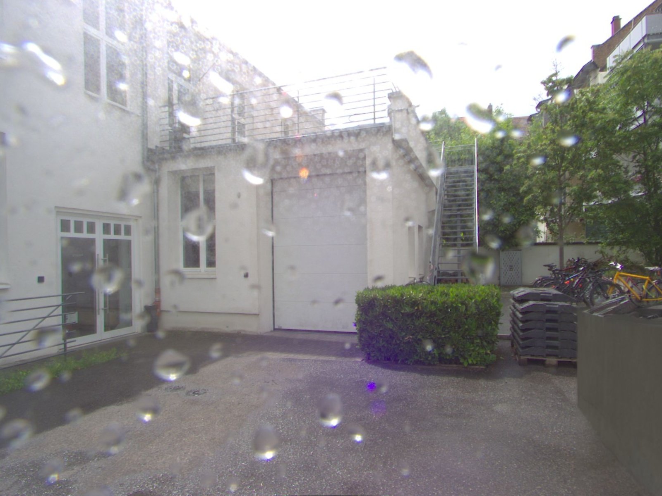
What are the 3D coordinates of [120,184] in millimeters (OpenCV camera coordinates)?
(-4560, -1326, 8834)

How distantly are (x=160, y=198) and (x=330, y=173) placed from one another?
416 centimetres

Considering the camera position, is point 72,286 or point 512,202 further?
point 512,202

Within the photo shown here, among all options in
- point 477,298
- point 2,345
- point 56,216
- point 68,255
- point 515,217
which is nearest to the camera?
point 477,298

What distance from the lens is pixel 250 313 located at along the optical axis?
8.82 metres

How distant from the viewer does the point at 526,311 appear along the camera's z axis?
18.1 ft

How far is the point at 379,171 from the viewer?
7.84 m

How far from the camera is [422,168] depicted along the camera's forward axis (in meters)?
10.5

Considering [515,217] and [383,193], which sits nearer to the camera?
[383,193]

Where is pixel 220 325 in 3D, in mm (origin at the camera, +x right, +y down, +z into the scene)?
(-2491, 1677, 9128)

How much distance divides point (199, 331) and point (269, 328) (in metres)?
1.57

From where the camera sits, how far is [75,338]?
7891mm

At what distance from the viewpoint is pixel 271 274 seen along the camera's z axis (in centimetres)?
936

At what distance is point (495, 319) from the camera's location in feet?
18.4

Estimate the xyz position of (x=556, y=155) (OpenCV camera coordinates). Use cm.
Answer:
(702, -276, 1267)

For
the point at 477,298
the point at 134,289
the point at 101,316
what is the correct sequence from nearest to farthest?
the point at 477,298, the point at 101,316, the point at 134,289

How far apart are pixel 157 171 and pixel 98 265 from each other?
2470 millimetres

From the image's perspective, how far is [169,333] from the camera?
906cm

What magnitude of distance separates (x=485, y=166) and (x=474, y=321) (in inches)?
550

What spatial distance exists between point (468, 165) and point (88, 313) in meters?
15.4

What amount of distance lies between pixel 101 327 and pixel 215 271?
2.59m

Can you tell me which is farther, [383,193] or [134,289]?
[134,289]

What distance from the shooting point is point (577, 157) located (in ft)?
40.9
